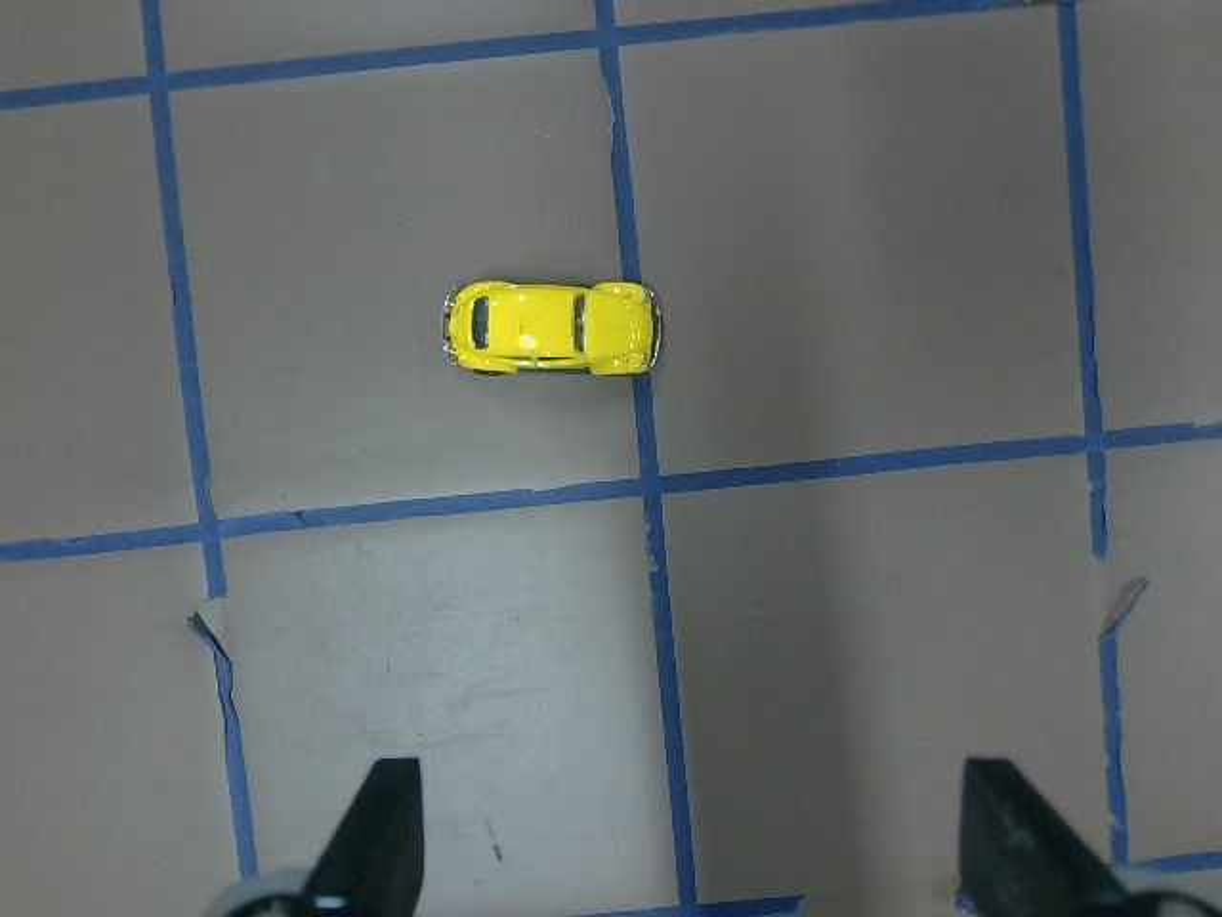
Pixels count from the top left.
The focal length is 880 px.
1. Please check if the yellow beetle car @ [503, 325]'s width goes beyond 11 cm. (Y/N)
N
